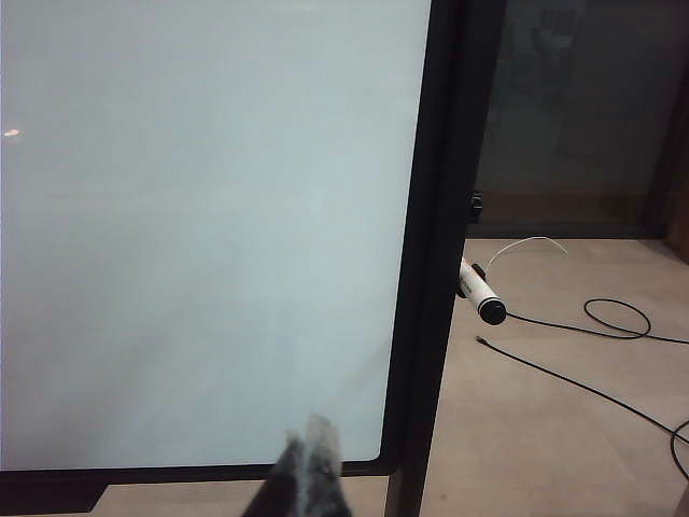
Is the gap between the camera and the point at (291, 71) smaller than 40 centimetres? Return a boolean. true
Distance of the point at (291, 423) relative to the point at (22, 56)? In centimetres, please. 29.2 centimetres
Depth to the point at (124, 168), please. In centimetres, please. 28.5 centimetres
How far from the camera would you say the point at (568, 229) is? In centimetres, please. 263.7 centimetres
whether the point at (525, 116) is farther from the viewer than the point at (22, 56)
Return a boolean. true
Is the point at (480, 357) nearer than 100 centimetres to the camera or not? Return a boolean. false
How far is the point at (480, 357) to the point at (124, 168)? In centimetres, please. 153.0 centimetres
